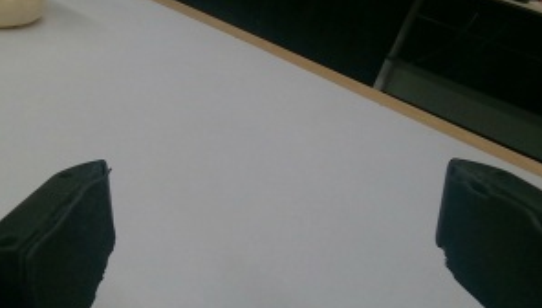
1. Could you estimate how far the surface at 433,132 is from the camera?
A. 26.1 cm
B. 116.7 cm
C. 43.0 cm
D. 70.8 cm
C
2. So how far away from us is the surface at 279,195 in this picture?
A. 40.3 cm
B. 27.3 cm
B
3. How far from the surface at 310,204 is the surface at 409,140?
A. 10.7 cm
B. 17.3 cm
B
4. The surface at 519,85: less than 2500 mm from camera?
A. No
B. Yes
B
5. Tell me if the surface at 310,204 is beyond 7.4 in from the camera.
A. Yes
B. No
A
